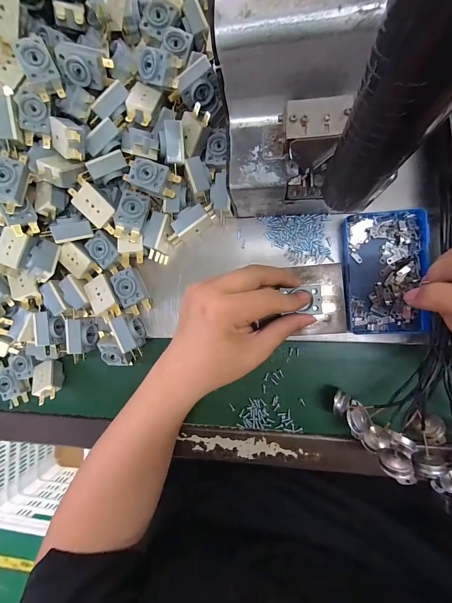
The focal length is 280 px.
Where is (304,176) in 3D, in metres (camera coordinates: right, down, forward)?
(0.061, -0.096, 0.213)

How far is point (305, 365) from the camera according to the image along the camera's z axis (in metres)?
0.304

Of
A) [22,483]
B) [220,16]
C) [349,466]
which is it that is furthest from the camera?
[22,483]

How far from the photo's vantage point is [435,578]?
0.222 metres

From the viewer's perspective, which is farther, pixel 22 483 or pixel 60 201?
pixel 22 483

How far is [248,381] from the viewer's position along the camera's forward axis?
0.313 metres

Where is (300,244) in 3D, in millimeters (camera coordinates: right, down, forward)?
(76, -58, 282)

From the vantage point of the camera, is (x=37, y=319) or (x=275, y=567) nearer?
(x=275, y=567)

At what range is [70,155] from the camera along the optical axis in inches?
9.97

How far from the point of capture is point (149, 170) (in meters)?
0.262

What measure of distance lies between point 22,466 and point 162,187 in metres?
1.282

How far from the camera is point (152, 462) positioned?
0.897 ft

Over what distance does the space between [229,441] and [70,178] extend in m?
0.319

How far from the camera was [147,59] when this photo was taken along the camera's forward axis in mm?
254

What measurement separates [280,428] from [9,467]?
46.55 inches

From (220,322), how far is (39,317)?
223 millimetres

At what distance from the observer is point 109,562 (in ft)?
0.807

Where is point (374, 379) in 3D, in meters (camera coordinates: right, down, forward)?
(0.156, 0.082, 0.295)

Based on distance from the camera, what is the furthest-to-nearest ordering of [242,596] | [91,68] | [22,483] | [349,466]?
[22,483] > [349,466] > [91,68] > [242,596]

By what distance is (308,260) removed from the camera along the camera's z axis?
28.1 cm

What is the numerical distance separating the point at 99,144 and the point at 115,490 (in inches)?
12.95

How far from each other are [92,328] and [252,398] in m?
0.195

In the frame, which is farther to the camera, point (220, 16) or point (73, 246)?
point (73, 246)
